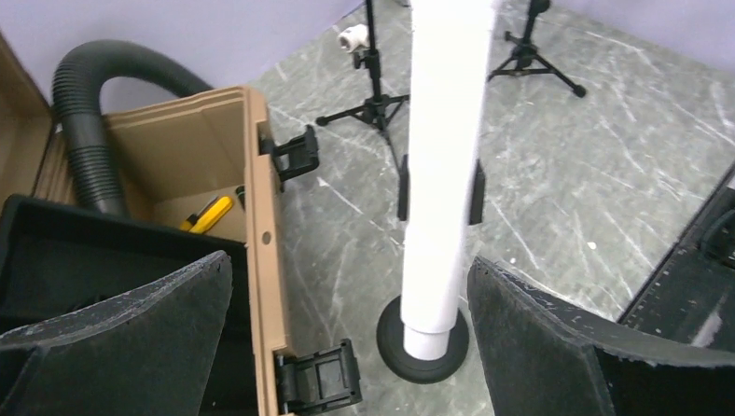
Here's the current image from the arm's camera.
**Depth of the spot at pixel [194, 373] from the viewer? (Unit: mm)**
Approx. 116 millimetres.

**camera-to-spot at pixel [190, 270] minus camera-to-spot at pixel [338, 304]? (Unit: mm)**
Approx. -398 millimetres.

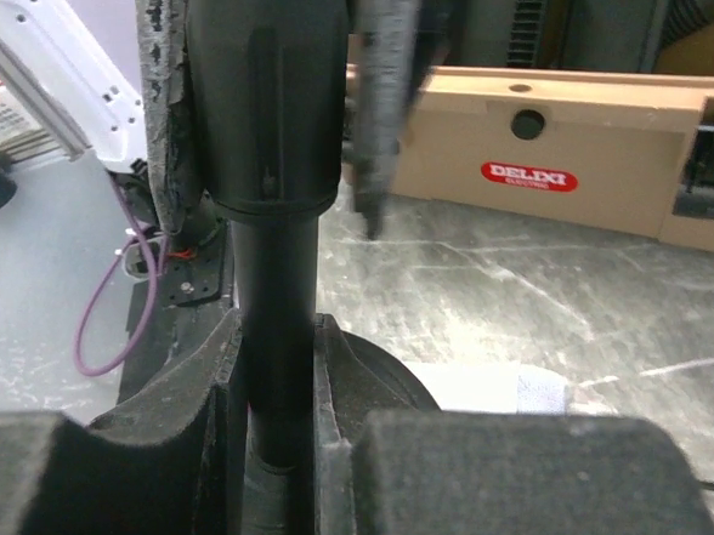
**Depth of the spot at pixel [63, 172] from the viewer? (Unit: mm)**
Approx. 786 millimetres.

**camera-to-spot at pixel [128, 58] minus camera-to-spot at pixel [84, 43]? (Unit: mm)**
Approx. 323 millimetres.

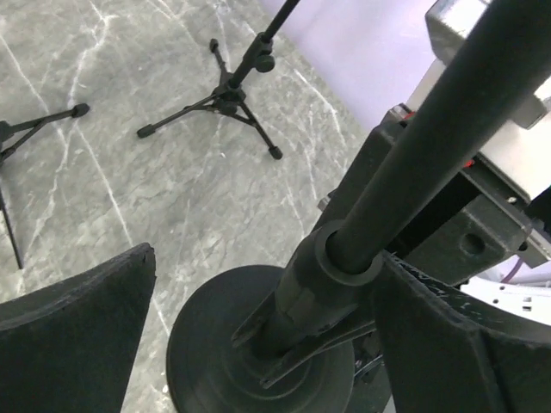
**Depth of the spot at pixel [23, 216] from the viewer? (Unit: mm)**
Approx. 374 millimetres.

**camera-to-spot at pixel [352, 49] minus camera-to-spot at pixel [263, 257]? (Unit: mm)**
Approx. 134 millimetres.

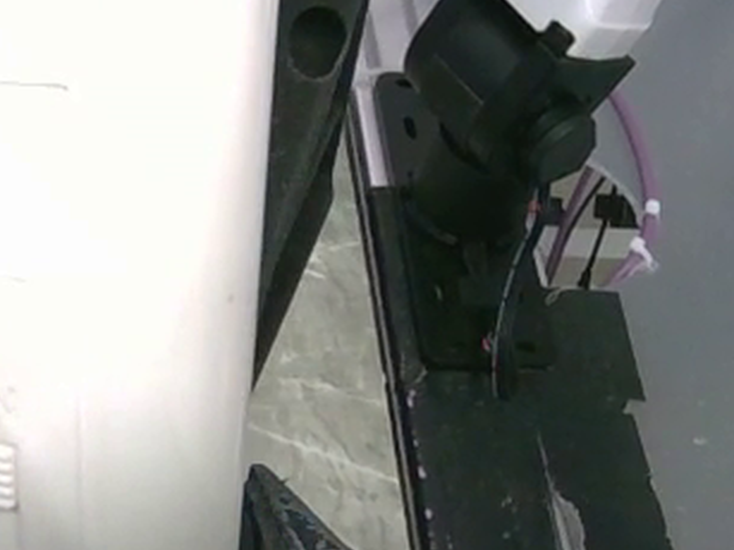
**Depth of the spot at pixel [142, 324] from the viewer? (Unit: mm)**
Approx. 82 millimetres.

